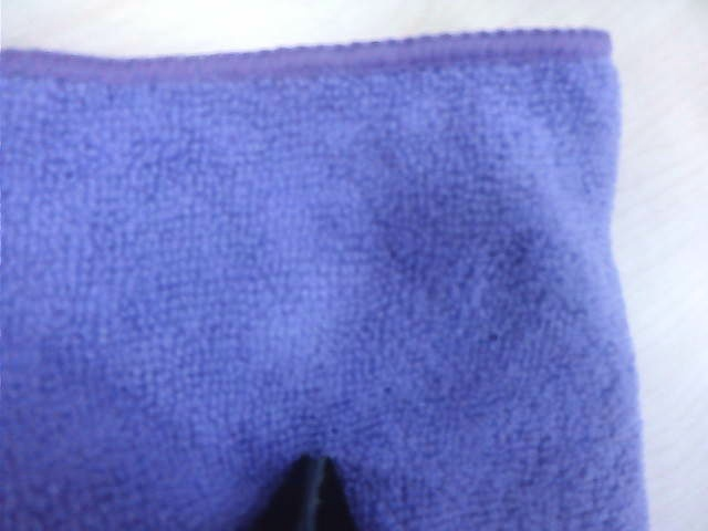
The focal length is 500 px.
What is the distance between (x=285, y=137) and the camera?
103 millimetres

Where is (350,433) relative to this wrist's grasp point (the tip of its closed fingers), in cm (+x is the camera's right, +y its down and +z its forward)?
(0.7, -0.5, 0.6)

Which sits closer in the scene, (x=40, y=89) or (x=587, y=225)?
(x=40, y=89)

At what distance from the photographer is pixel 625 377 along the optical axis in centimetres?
10.7

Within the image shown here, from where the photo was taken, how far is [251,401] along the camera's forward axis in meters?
0.10

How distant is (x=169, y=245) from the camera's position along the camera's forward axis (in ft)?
0.31

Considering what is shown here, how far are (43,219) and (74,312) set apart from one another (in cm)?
1.8

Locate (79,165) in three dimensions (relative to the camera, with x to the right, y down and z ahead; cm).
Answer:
(-5.2, -1.9, 9.3)

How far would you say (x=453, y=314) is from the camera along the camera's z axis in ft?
0.35

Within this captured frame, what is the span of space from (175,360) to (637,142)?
116 mm

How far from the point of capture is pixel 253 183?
0.329ft

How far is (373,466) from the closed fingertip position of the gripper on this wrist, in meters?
0.01

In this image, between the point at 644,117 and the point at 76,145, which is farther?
the point at 644,117

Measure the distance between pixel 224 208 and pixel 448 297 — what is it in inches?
1.94

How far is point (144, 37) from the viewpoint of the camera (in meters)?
0.09

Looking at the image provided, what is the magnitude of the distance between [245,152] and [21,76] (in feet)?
0.14

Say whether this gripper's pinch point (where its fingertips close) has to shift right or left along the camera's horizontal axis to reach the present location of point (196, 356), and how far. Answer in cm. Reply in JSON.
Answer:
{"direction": "left", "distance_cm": 2.2}

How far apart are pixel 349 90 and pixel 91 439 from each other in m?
0.08

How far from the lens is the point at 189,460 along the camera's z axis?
0.310 ft

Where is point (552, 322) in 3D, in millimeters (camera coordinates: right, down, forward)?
(40, 12, 106)

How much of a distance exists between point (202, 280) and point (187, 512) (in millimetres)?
43

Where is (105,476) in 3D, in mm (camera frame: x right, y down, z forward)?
(-46, 38, 91)

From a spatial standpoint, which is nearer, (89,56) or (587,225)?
(89,56)

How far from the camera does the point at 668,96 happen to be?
126 mm
